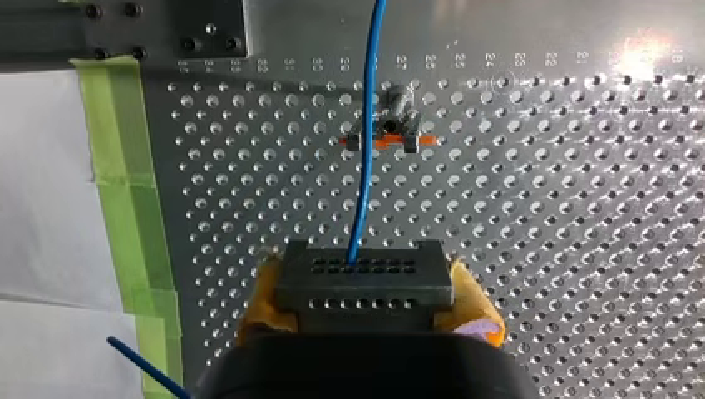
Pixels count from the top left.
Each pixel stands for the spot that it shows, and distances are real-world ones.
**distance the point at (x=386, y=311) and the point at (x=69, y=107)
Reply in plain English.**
About 14.3 inches.

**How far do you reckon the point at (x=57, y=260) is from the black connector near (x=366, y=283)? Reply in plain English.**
My estimate is 15.9 inches.

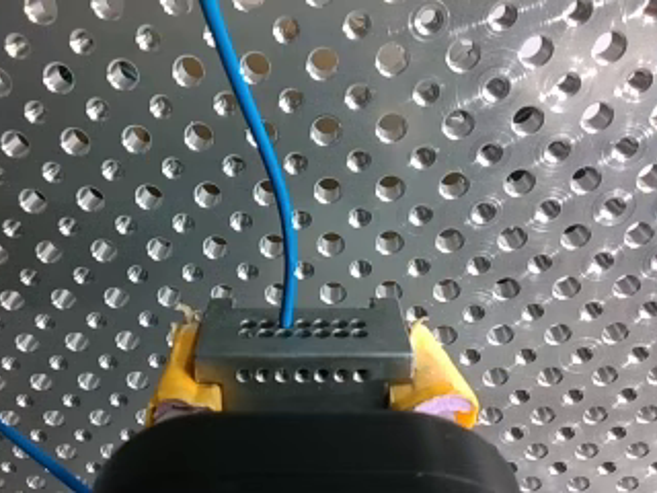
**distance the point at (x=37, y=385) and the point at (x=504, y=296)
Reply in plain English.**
About 7.4 inches.

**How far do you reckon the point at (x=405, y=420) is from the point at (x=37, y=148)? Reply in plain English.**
My estimate is 6.4 inches.

